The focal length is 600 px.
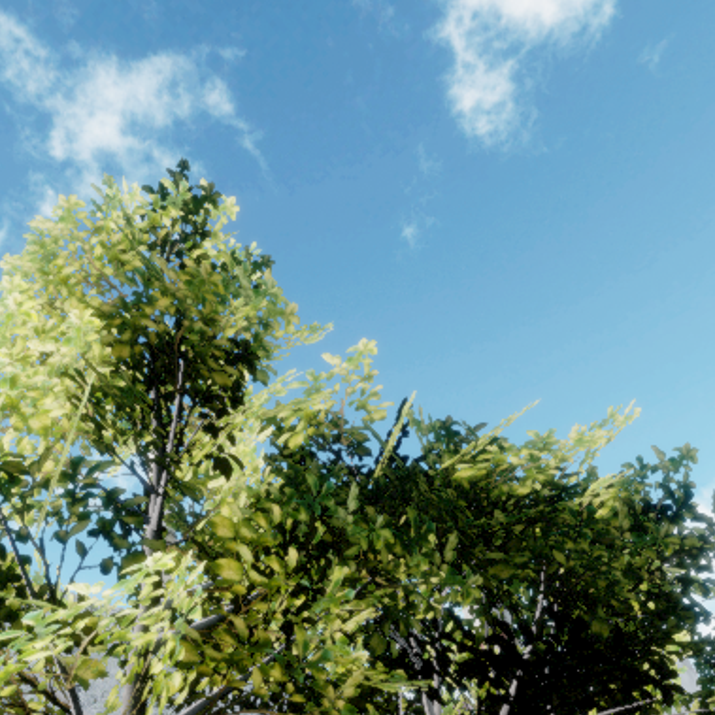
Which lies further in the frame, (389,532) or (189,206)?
(189,206)

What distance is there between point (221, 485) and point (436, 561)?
3.32 meters

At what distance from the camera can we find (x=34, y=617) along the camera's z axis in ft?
8.19

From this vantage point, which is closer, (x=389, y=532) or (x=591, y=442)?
(x=389, y=532)

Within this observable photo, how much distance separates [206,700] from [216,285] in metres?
3.12

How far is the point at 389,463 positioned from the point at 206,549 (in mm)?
3215

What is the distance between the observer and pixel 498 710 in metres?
7.01

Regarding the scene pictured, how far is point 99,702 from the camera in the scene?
31.9 feet

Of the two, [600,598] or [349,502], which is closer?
[349,502]

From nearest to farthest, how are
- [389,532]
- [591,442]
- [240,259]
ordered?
[389,532], [591,442], [240,259]

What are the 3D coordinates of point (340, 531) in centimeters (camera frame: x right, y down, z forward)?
(-14, 131, 437)

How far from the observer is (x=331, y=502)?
522 centimetres

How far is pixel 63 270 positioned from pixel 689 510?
7.99 metres

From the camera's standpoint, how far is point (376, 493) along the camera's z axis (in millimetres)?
5925

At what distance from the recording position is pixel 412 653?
663 cm

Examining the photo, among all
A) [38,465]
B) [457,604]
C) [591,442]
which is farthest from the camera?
[457,604]

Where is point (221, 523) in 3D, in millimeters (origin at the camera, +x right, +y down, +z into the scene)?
(-1169, 1436, 4909)

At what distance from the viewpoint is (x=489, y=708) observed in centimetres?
699

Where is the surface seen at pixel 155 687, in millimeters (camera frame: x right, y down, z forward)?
(-1197, 1964, 3233)

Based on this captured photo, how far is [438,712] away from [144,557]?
5290 mm

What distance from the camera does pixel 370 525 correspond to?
4.98 m

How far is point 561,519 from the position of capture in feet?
20.9

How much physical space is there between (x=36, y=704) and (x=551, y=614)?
544 centimetres
